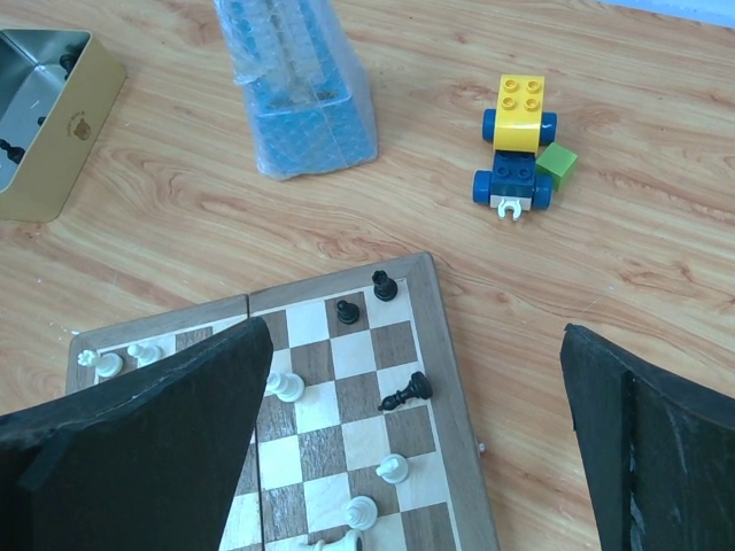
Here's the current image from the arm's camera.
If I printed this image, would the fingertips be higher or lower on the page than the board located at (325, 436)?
Higher
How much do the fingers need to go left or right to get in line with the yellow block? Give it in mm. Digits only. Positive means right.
+68
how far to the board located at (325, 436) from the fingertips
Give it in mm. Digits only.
213
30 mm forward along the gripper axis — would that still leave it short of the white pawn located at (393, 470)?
No
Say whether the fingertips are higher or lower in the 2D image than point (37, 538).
Higher
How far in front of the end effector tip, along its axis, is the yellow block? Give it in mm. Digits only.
247
